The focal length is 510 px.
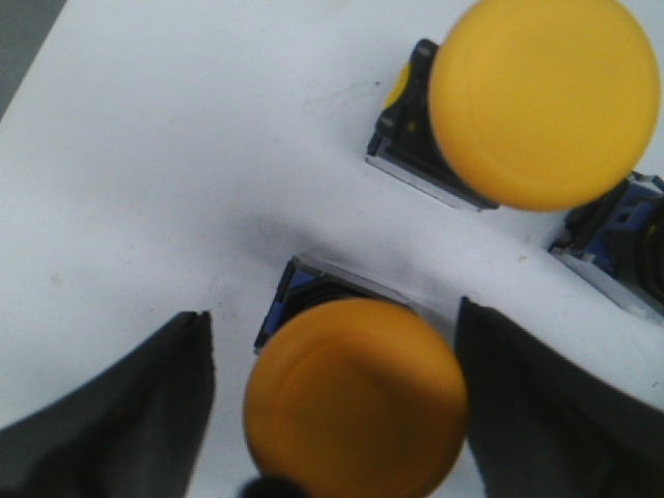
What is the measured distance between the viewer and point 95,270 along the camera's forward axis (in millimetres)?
155

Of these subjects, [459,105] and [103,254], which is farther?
[103,254]

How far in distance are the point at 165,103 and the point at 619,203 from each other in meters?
0.14

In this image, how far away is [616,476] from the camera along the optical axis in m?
0.06

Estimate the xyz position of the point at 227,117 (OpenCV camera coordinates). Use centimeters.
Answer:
(-3.2, -3.3, 15.6)

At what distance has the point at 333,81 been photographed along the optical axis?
15.7 centimetres

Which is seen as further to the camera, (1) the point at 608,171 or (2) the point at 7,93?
(2) the point at 7,93

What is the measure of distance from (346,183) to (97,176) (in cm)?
7.5

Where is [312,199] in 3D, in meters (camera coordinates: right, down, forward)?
(-0.006, -0.008, 0.158)

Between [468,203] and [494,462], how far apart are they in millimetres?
69

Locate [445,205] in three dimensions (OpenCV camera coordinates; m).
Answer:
(0.036, -0.006, 0.162)

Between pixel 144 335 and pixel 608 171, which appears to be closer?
pixel 608 171

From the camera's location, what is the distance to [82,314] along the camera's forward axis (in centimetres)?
15.5

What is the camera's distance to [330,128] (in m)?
0.16

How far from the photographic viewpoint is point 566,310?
16.6 centimetres

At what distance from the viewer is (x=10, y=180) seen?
15.2cm

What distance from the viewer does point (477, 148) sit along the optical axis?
84 millimetres

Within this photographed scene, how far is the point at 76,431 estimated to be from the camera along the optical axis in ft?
0.22

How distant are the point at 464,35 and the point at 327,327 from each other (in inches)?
2.10

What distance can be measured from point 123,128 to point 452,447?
126 millimetres

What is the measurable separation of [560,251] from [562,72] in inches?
3.38
